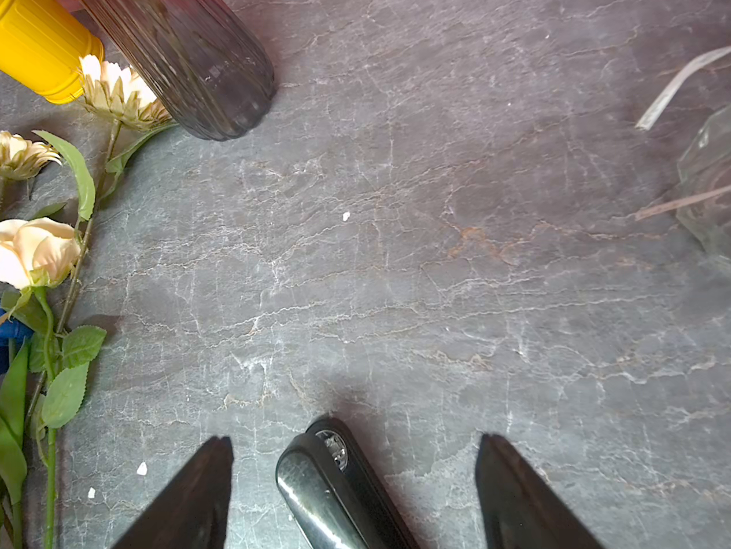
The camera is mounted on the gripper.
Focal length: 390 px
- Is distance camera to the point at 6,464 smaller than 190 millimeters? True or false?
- False.
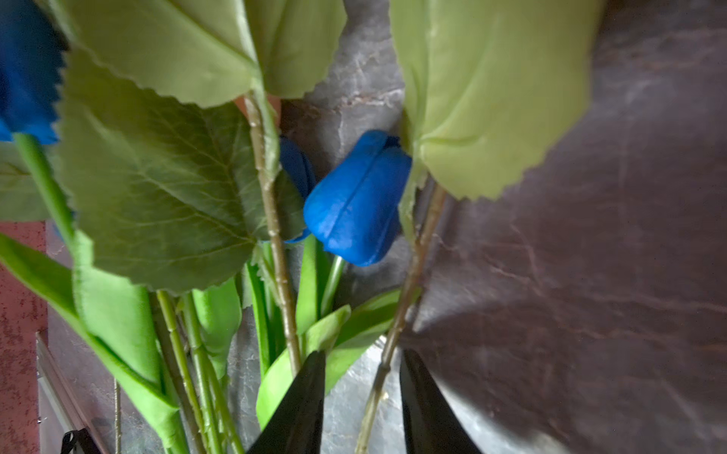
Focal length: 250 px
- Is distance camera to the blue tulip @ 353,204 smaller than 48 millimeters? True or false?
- False.
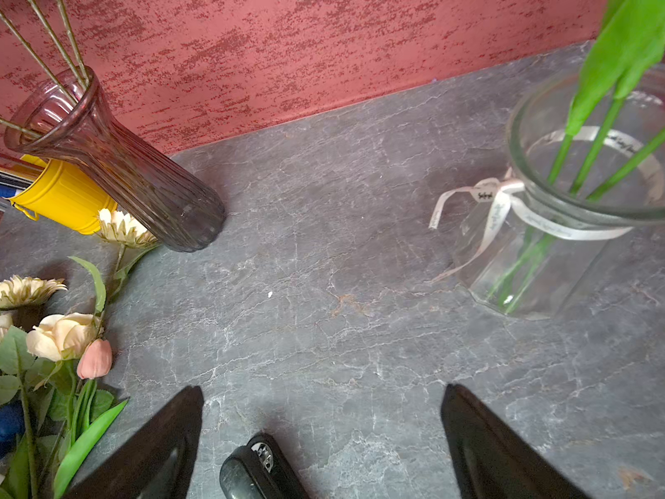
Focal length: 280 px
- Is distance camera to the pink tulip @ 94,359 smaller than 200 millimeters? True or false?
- False.
